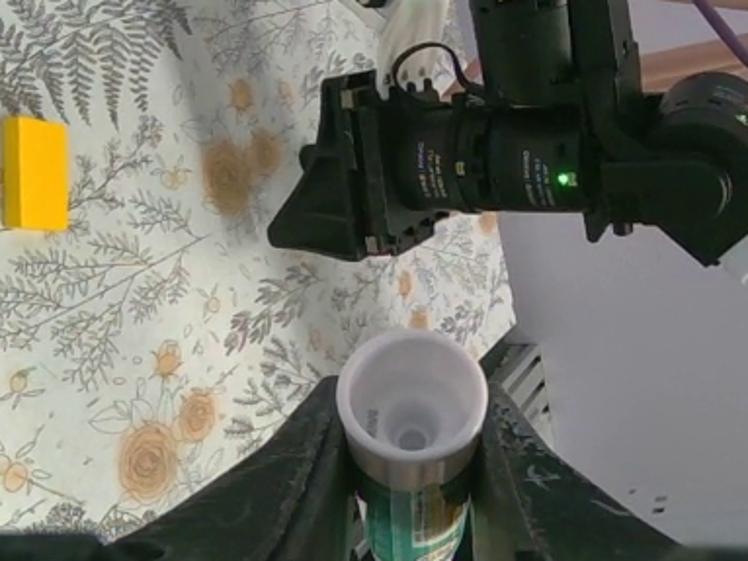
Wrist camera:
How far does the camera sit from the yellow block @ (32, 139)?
37.7 cm
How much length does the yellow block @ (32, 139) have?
5.0 cm
